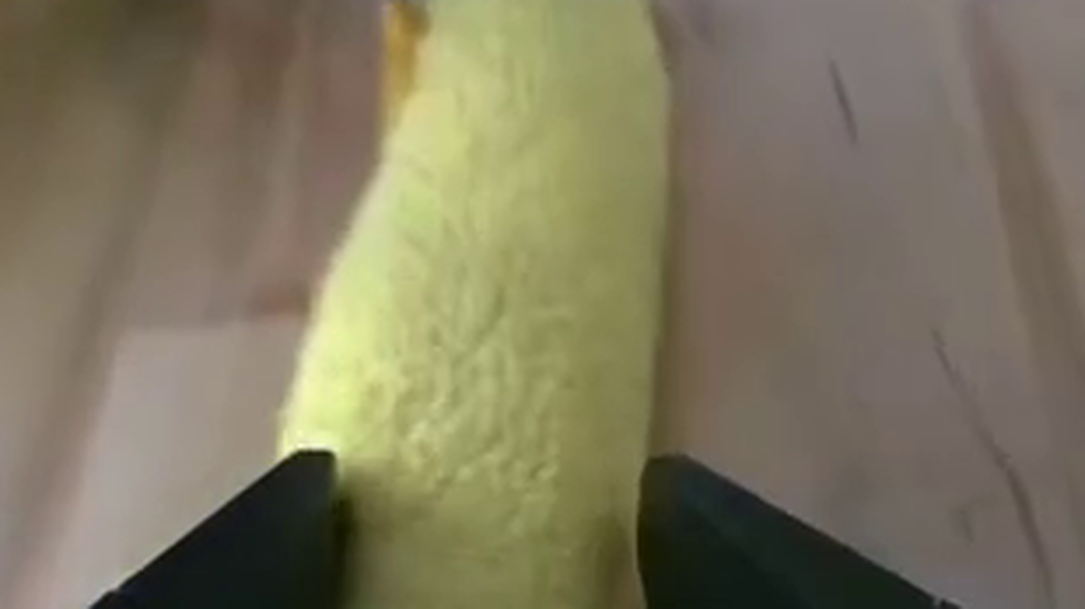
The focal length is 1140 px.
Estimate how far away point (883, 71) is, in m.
0.165
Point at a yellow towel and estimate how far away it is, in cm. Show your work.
Location: (477, 355)
Endpoints: (292, 395), (647, 431)
Apparent size = sqrt((647 - 292)**2 + (431 - 395)**2) = 357 px
True size ~ 3.8 cm
Depth = focal length * true size / apparent size = 1140 * 3.8 / 357 = 12.1 cm
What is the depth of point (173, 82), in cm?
22.6
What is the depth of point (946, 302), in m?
0.144
